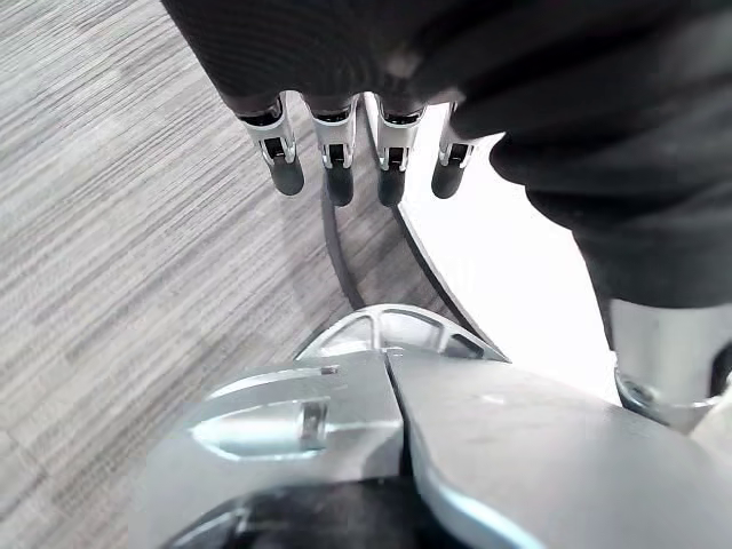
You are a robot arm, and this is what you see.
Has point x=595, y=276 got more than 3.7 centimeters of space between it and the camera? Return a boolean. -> True
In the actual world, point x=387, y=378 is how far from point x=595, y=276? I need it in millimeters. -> 51 millimeters.
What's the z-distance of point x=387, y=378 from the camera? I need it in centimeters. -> 9 centimeters.
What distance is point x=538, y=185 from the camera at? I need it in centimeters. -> 6 centimeters.
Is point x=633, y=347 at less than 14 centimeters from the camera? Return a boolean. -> True
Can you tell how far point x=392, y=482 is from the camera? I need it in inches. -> 2 inches.
